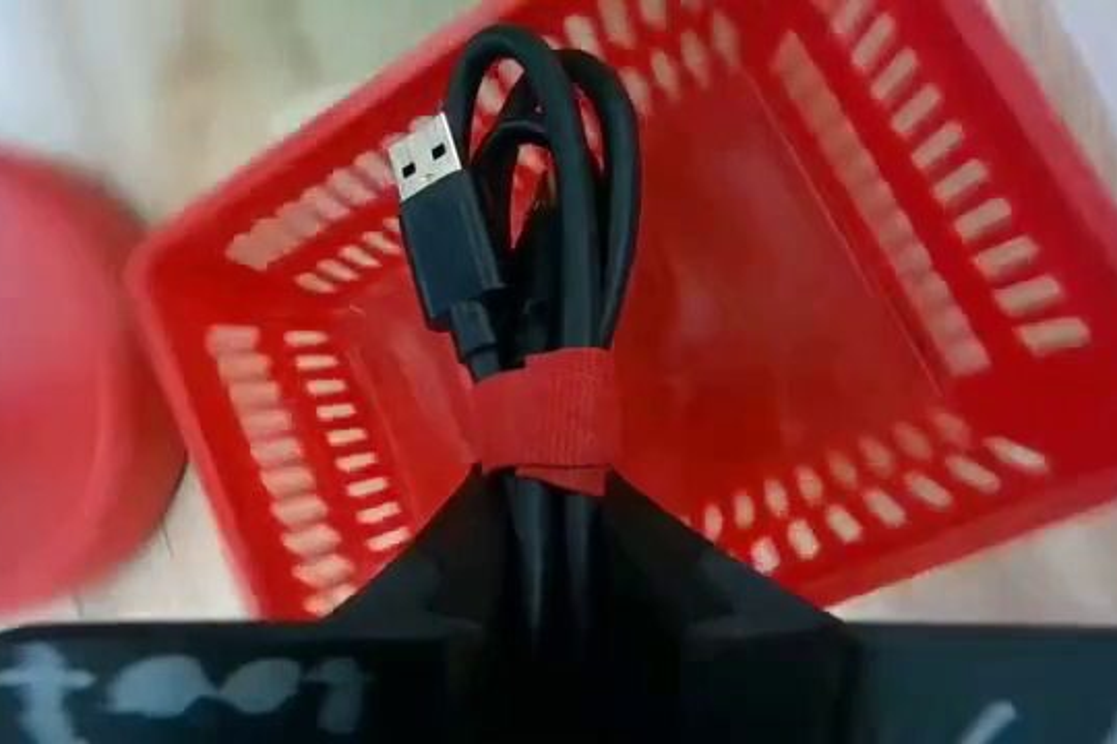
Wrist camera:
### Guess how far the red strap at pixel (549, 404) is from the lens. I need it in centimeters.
8.9 centimeters

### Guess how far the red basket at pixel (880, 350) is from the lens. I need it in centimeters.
15.1 centimeters

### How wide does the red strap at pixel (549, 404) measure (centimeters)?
2.0 centimeters

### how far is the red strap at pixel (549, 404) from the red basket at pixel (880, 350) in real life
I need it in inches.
4.0 inches

